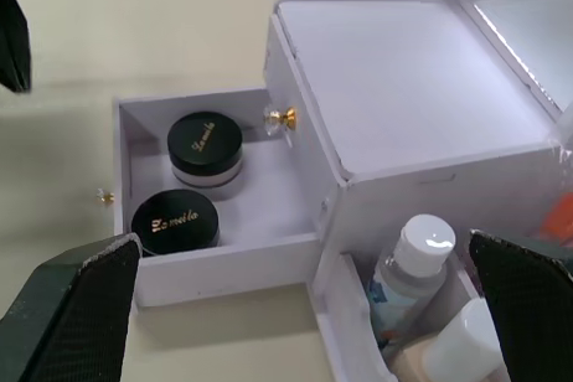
Query: Which way, left or right in the camera view, would the black compact need to slide to close the horizontal gap with the white cap at (426, 244)? Format: JSON
Result: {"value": "right"}
Query: Would a robot that believes the black compact is further right than the white cap at (426, 244) in this view be mistaken? Format: JSON
Result: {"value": "yes"}
